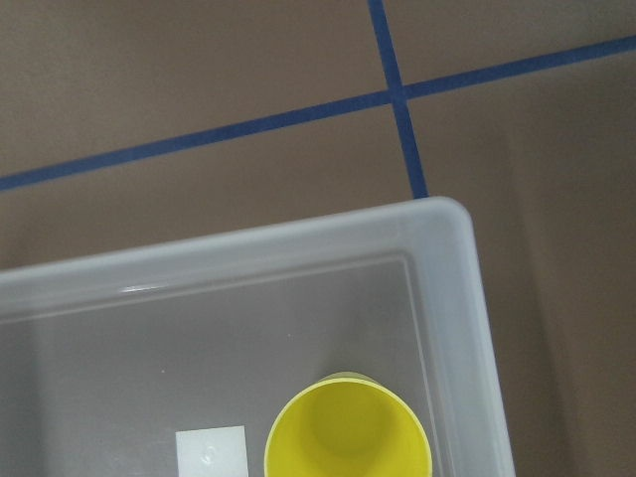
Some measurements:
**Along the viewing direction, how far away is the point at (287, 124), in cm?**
31.6 cm.

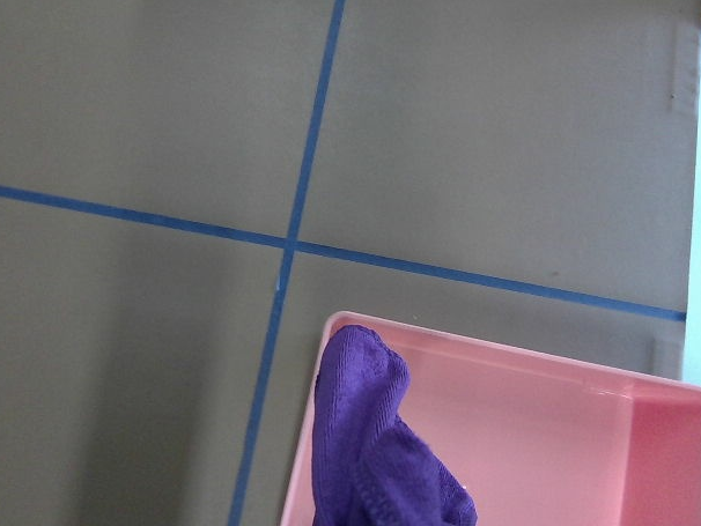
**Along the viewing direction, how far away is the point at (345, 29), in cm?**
53.8 cm.

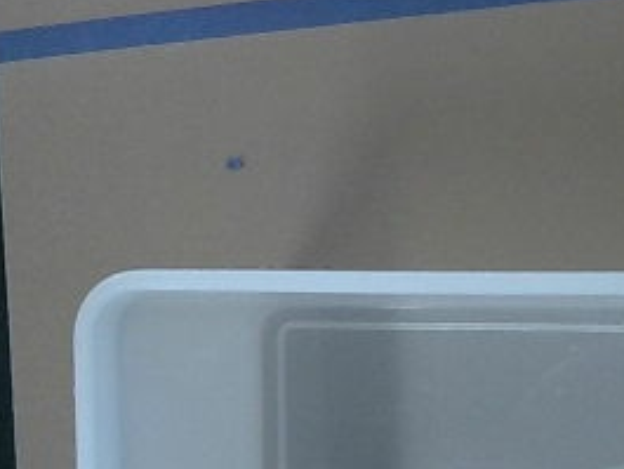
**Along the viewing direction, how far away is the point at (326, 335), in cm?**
32.1 cm.

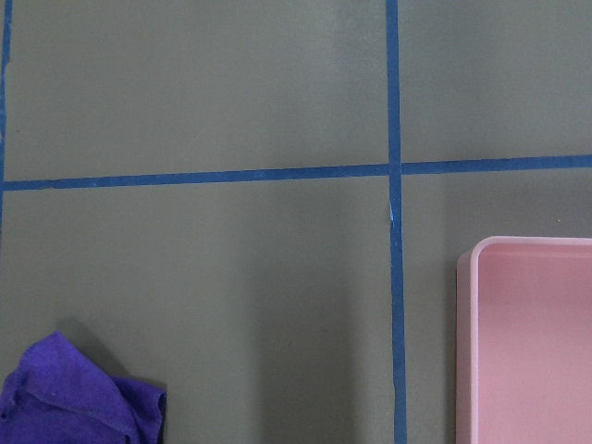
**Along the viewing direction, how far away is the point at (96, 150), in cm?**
42.4 cm.

